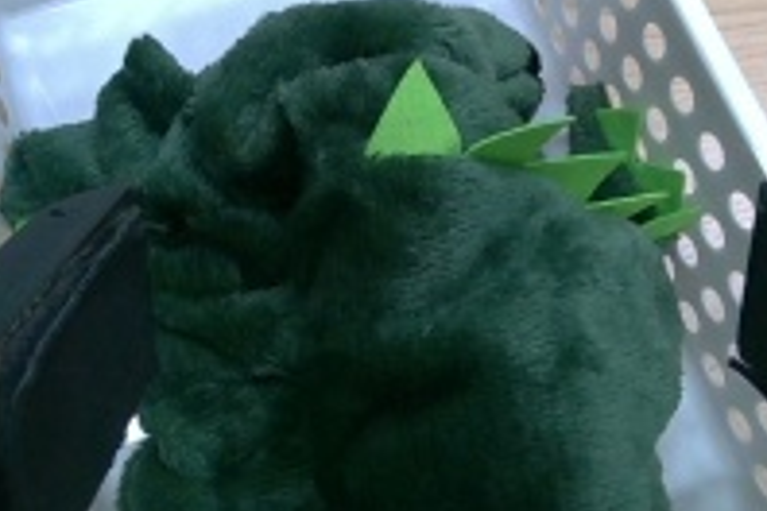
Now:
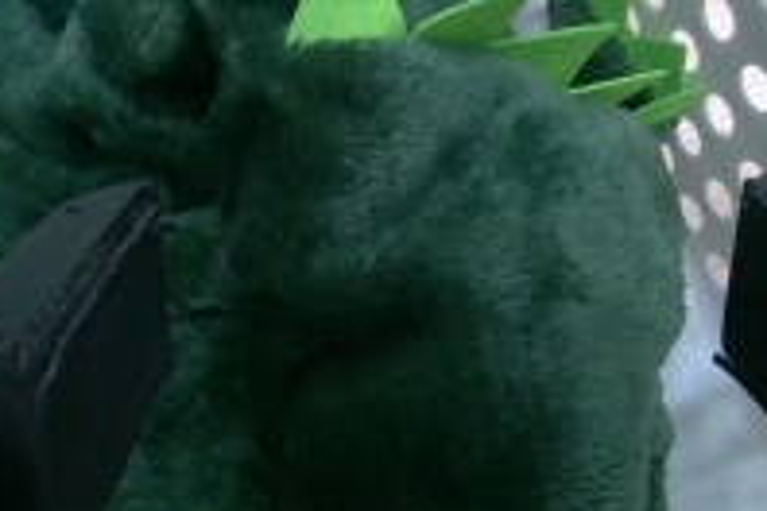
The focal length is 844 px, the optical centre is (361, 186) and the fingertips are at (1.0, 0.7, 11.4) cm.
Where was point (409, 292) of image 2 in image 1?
[458, 355]
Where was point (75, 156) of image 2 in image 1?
[167, 237]
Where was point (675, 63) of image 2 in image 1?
[676, 187]
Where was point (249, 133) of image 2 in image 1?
[332, 224]
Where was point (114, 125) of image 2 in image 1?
[205, 213]
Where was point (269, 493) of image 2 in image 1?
out of view
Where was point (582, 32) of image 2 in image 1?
[599, 158]
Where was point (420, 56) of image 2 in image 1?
[472, 170]
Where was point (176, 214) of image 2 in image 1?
[246, 293]
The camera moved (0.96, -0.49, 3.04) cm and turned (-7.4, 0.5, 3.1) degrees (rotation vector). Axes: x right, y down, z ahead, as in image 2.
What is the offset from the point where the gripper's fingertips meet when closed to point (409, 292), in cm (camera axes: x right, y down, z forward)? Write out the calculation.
In image 1: (458, 355)
Lens distortion: small
With the camera's turn undone = (458, 355) rotated by (7.4, -0.5, -3.1) degrees = (455, 239)
Shift in y = 239 − 292 = -53 px
Pixels from centre = 239 − 186 = 53 px
Depth = (focal length × move down − pixels from centre × move ahead) ÷ shift = (844 × (-0.49) − 53 × 3.04) ÷ (-53) = (-413.56 − 161.12) ÷ (-53) = -574.68 ÷ (-53) = 10.8 cm
Right of the camera = (x − centre x) × depth ÷ focal length = (409 − 361) × 10.8 ÷ 844 = 0.6 cm
Down from the camera = (y − centre y) × depth ÷ focal length = (292 − 186) × 10.8 ÷ 844 = 1.4 cm
From the fingertips = (right, down, depth) − fingertips = (0.6, 1.4, 10.8) − (1.0, 0.7, 11.4) = (-0.4, 0.7, -0.6) cm
Would the fingertips close on that exact spot? yes
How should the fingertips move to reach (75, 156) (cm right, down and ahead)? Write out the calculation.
In image 1: (167, 237)
Lens distortion: small
With the camera's turn undone = (167, 237) rotated by (7.4, -0.5, -3.1) degrees = (159, 139)
Shift in x = 159 − 75 = 84 px
Pixels from centre = 159 − 361 = -202 px
Depth = (focal length × move right − pixels from centre × move ahead) ÷ shift = (844 × 0.96 − (-202) × 3.04) ÷ 84 = (810.24 − (-614.08)) ÷ 84 = 1424.32 ÷ 84 = 17.0 cm
Right of the camera = (x − centre x) × depth ÷ focal length = (75 − 361) × 17.0 ÷ 844 = -5.8 cm
Down from the camera = (y − centre y) × depth ÷ focal length = (156 − 186) × 17.0 ÷ 844 = -0.6 cm
From the fingertips = (right, down, depth) − fingertips = (-5.8, -0.6, 17.0) − (1.0, 0.7, 11.4) = (-6.8, -1.3, 5.6) cm
Would the fingertips close on that exact spot? no
